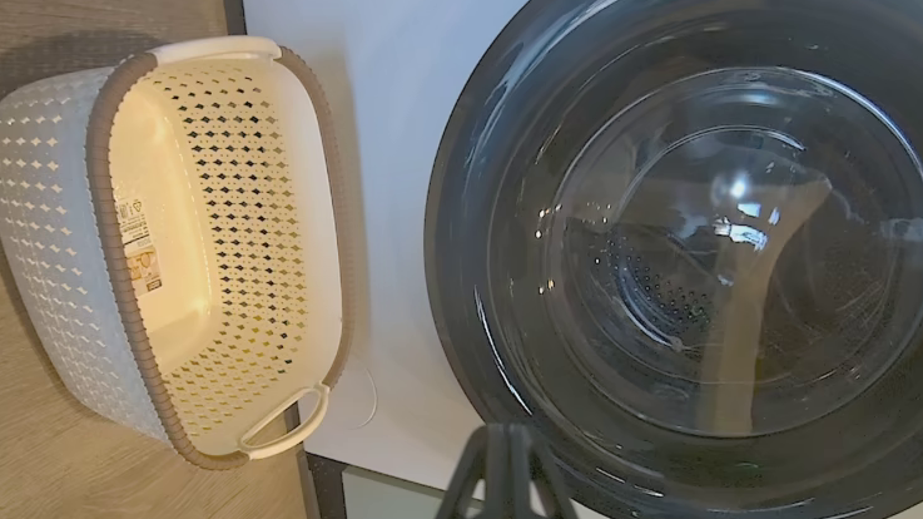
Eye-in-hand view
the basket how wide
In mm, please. ~250 millimeters
